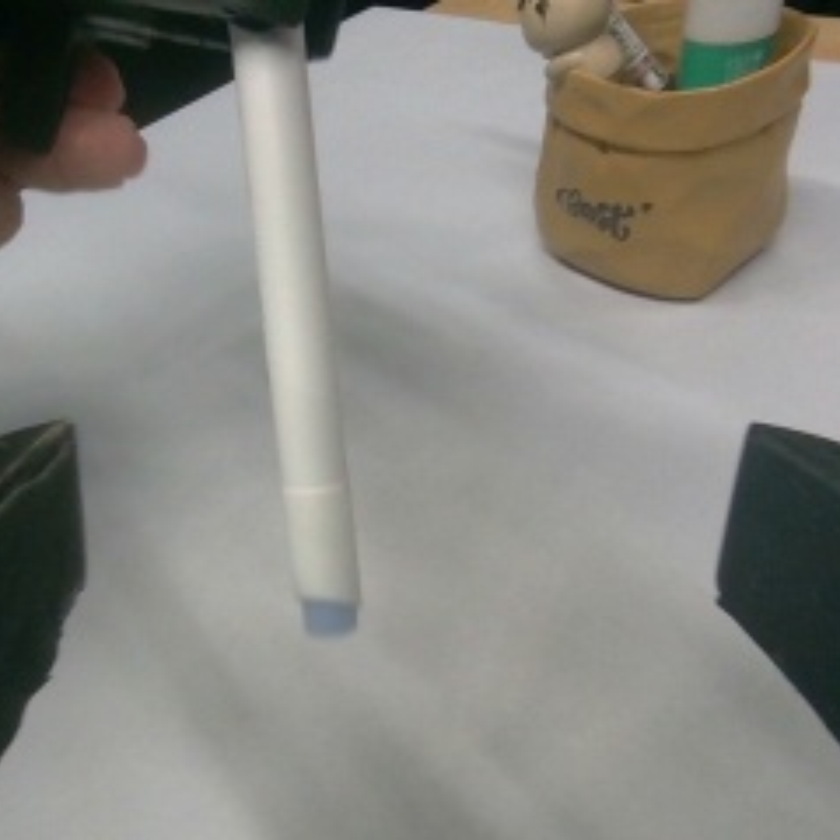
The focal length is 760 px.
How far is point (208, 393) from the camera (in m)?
0.29
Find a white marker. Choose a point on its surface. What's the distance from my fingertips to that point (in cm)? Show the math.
Where the fingertips would meet: pixel (384, 463), depth ~ 11.2 cm
White marker: pixel (271, 78), depth ~ 13.3 cm
Forward = object depth - fingertip depth = 13.3 - 11.2 = 2.1 cm
Right of the fingertips ~ -1.8 cm
Down from the fingertips ~ -6.6 cm
Total distance = sqrt(forward**2 + right**2 + down**2) = sqrt(2.1**2 + (-1.8)**2 + (-6.6)**2) = 7.2 cm
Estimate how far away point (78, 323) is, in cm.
35.4
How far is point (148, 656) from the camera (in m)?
0.22
